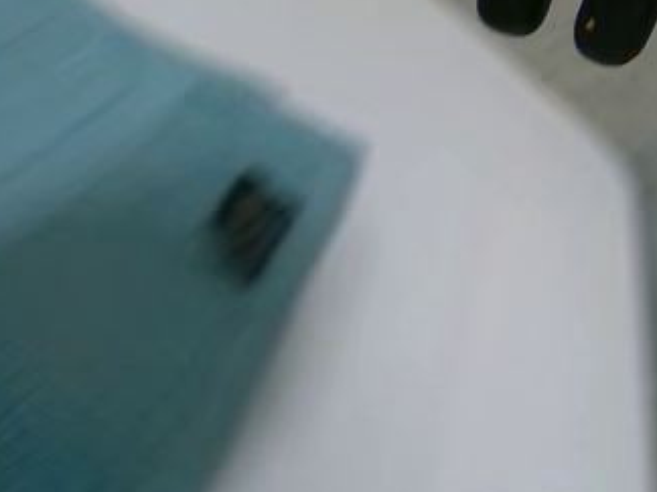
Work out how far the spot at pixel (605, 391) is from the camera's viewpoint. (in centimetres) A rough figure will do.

The spot at pixel (605, 391) sits 44 centimetres from the camera.

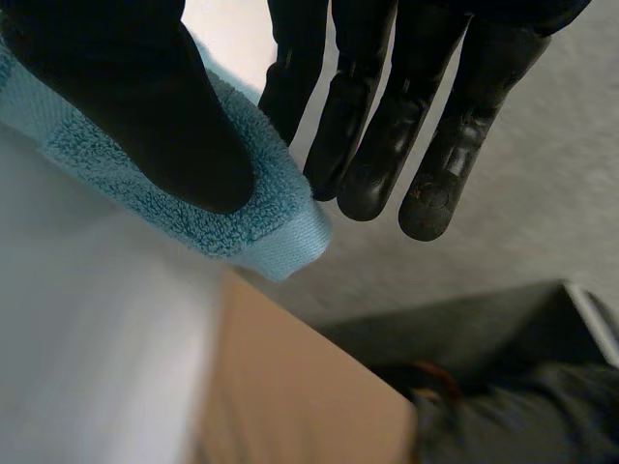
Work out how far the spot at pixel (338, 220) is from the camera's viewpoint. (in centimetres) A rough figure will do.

The spot at pixel (338, 220) sits 94 centimetres from the camera.

